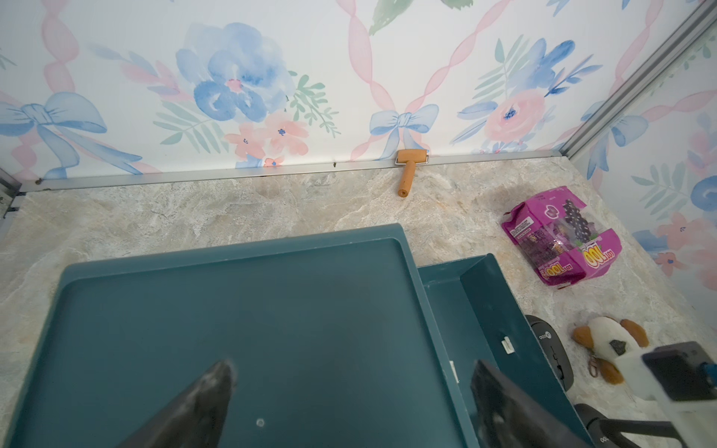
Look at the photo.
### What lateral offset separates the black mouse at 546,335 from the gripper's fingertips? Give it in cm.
27.6 centimeters right

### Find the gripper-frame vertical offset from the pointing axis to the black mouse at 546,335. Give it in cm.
20.2 centimeters down

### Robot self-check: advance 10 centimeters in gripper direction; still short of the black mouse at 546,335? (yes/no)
Yes

